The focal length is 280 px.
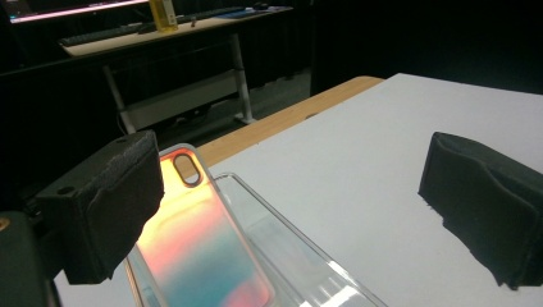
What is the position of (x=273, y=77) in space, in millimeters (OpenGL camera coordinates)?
(16, 670, -2437)

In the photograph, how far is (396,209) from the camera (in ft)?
0.927

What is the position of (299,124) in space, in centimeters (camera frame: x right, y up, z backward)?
(4.6, 4.8, -46.3)

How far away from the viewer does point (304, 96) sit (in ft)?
7.088

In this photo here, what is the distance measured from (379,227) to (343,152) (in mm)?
135

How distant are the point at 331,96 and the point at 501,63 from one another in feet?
1.869

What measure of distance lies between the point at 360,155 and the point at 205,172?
224mm

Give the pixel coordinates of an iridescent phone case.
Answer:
[197,243]

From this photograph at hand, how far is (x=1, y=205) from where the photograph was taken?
1.298 metres

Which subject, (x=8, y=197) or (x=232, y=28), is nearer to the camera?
(x=232, y=28)

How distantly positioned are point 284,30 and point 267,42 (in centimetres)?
20.5

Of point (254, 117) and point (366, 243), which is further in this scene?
point (254, 117)

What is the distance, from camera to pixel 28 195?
1427 mm

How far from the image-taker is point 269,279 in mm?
228

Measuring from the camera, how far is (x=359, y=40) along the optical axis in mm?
1232

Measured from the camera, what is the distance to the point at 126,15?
1.302 metres

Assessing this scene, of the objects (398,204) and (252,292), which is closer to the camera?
(252,292)

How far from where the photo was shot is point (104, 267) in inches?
2.58
